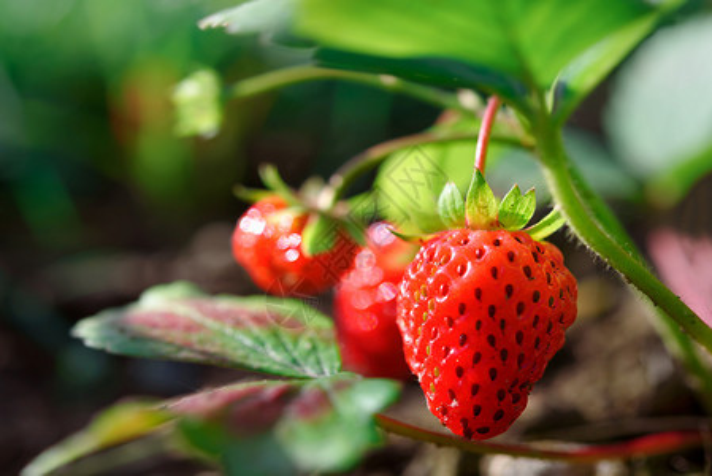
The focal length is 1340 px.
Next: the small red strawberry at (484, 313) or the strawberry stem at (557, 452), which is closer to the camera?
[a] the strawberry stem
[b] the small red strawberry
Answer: b
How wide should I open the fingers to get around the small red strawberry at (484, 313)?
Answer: 2.5 cm.
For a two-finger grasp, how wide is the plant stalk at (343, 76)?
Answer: 0.2 cm.
